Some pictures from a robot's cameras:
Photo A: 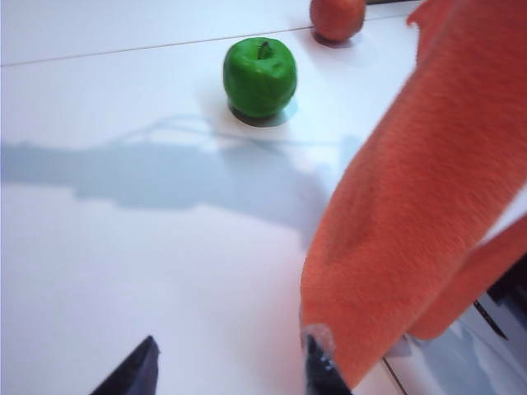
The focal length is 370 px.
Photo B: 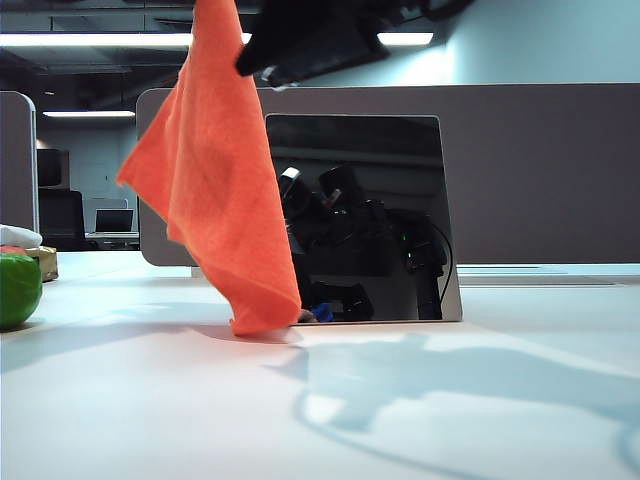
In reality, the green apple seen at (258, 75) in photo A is 7.6 centimeters wide.
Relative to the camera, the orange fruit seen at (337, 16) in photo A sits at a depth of 47.7 centimeters.
